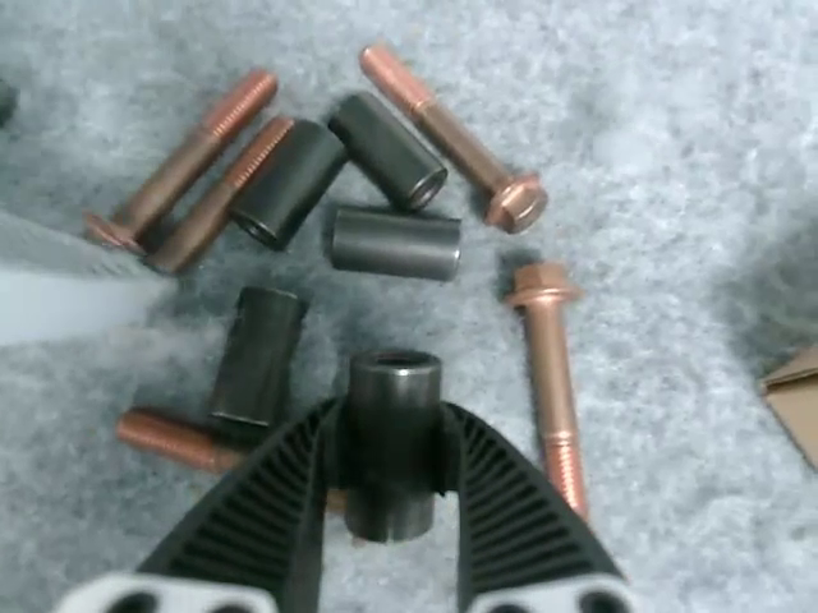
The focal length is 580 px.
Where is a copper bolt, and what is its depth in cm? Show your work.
Pixel: (234, 111)
Opposite edges: (102, 241), (277, 89)
Size in the image = √((277 − 102)² + (241 − 89)²) = 232 px
Real size ≈ 6.6 cm
Distance = focal length × real size ÷ size in the image = 580 × 6.6 ÷ 232 = 16.5 cm
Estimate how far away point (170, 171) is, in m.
0.16
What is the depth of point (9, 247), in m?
0.09
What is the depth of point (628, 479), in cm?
15.3
